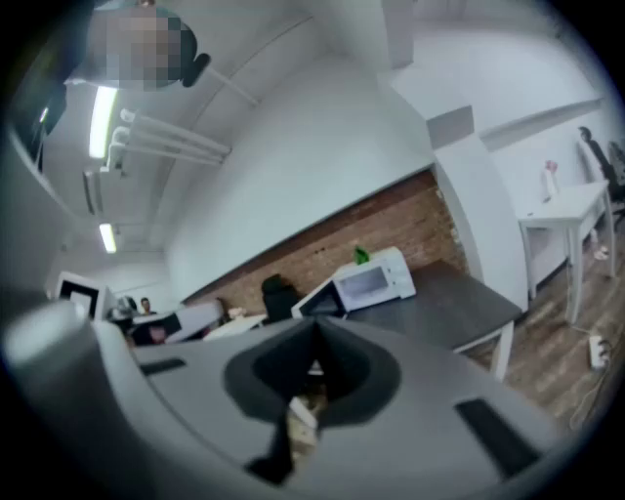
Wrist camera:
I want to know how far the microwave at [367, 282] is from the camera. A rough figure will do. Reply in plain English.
Approximately 41 inches.

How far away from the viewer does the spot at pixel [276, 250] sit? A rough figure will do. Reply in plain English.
The camera is 59 inches from the spot at pixel [276, 250].

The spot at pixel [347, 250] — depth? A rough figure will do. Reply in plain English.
Estimated at 47 inches.

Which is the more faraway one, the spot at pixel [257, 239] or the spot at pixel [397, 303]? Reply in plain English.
The more distant is the spot at pixel [257, 239].

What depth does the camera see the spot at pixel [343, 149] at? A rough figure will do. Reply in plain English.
Close to 39 inches.

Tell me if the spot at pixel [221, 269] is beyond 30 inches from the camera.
Yes.

